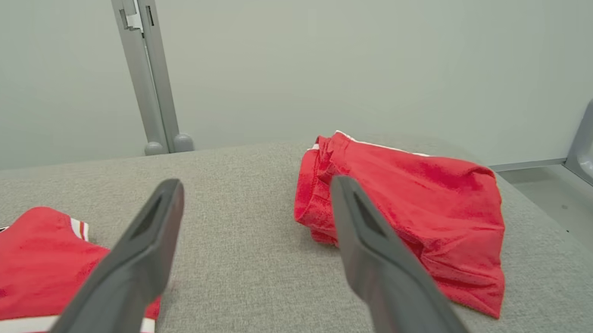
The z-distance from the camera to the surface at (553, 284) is 11 inches.
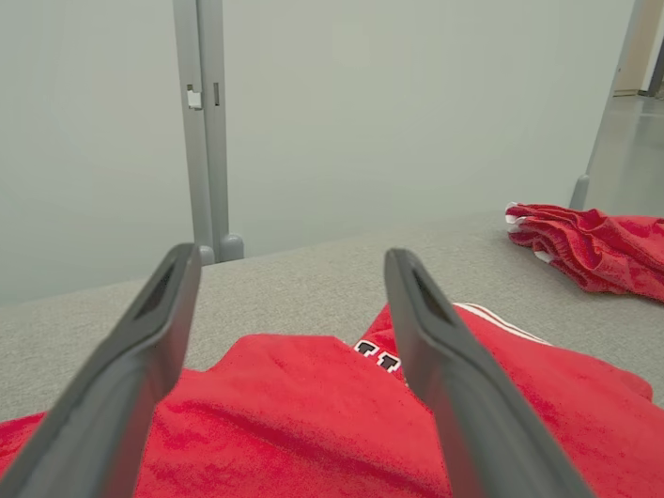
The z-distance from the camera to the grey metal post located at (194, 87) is 25 inches.
